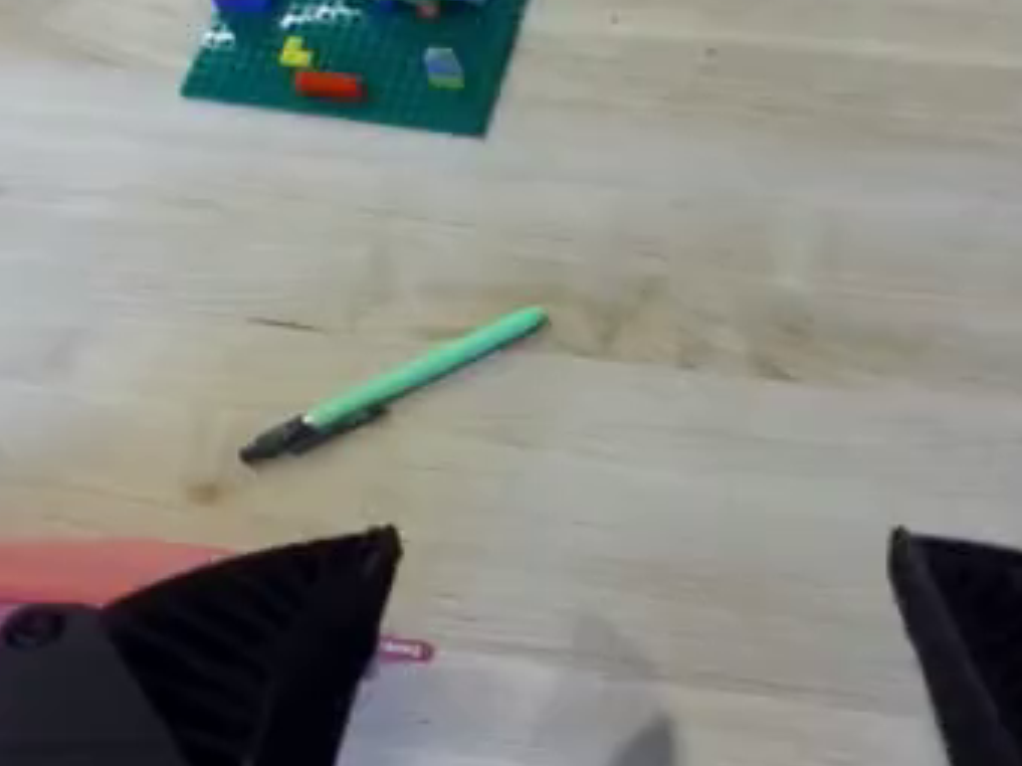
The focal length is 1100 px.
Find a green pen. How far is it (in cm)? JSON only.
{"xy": [357, 405], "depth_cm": 48.2}
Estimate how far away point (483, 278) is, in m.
0.512
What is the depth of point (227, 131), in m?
0.553
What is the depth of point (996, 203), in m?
0.510
